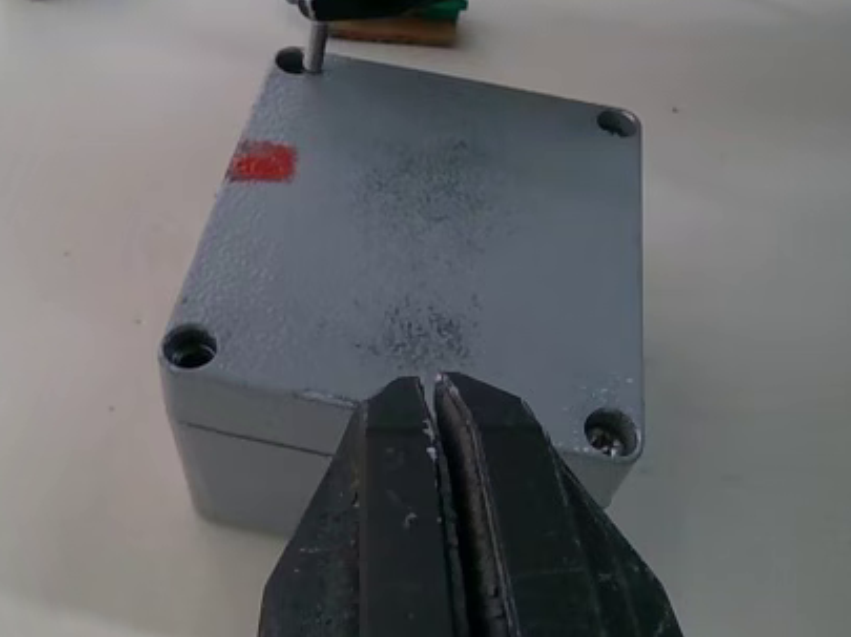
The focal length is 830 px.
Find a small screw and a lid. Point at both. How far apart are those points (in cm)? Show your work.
Small screw: at (312, 51), depth: about 14.4 cm
Lid: at (414, 244), depth: about 13.2 cm
Gap in the image plane: about 3.9 cm
Depth gap = 14.4 - 13.2 = 1.2 cm
Distance = sqrt(gap in the image plane^2 + depth gap^2) = sqrt(3.9^2 + 1.2^2) = 4.1 cm
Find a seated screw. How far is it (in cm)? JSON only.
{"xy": [604, 434], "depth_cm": 11.8}
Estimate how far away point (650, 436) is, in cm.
15.7
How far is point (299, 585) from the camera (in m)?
0.065
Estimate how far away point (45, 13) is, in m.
0.219
